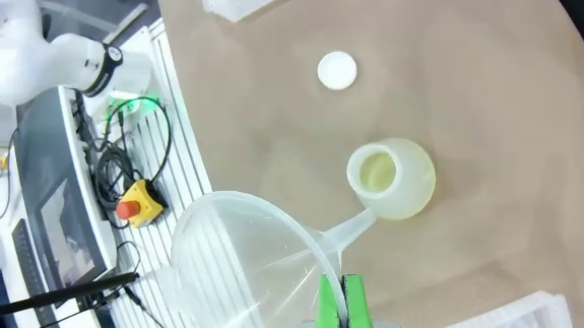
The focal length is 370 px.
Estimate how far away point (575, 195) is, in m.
0.402
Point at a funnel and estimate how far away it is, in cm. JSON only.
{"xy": [249, 265], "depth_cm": 17.1}
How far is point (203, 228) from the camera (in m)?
0.160
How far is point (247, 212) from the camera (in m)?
0.161
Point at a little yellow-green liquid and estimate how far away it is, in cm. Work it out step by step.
Location: (378, 169)
Opposite edges: (377, 153), (377, 192)
Span in the image = 192 − 153 = 39 px
Physical span ≈ 3.4 cm
Depth = focal length × physical span ÷ span in the image = 370 × 3.4 ÷ 39 = 32.3 cm
